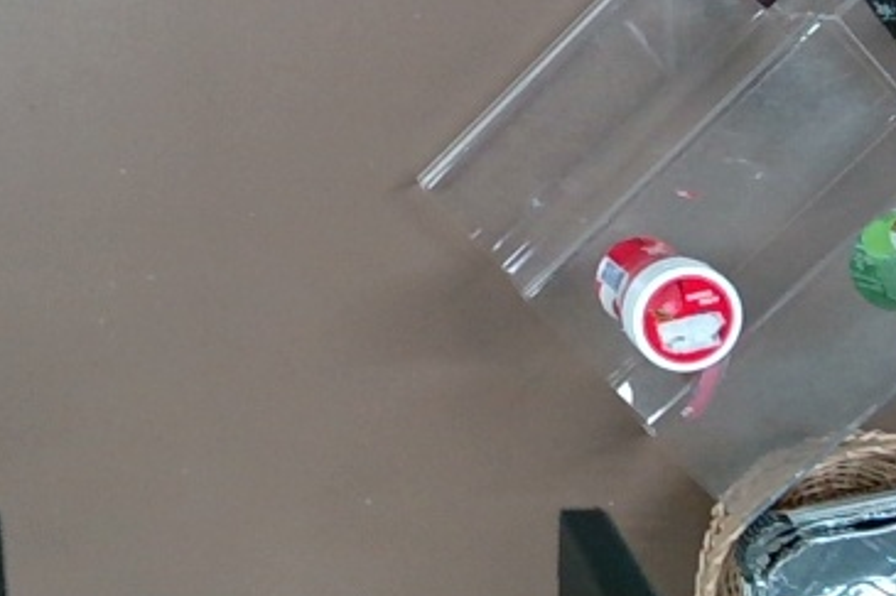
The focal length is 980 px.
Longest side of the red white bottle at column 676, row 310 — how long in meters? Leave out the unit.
0.074
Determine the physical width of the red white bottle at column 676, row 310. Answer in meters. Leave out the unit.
0.045
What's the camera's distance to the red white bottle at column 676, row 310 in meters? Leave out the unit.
0.422
